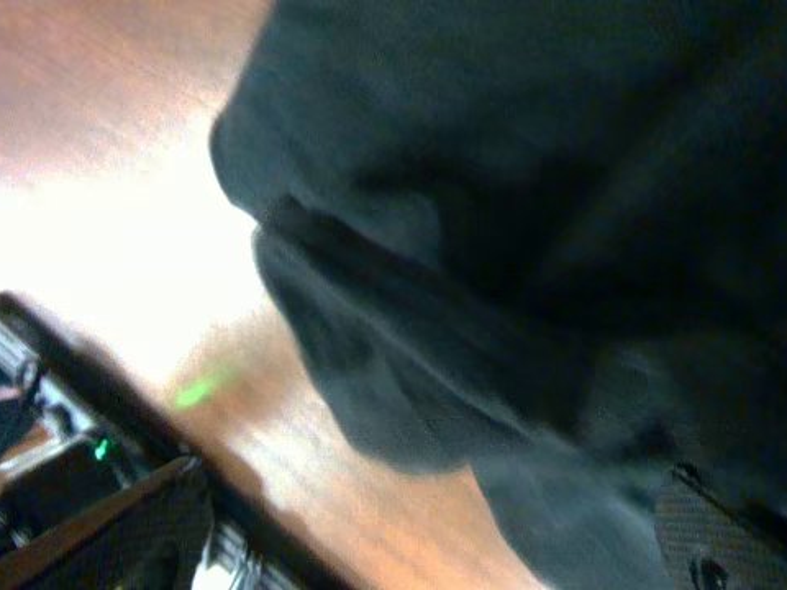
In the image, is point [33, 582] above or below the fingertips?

Below

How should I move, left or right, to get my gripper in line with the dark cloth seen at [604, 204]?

Right

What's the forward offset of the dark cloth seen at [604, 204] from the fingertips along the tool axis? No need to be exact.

8 cm

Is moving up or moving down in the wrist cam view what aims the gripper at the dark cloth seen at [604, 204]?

Up

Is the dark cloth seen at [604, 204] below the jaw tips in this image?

No

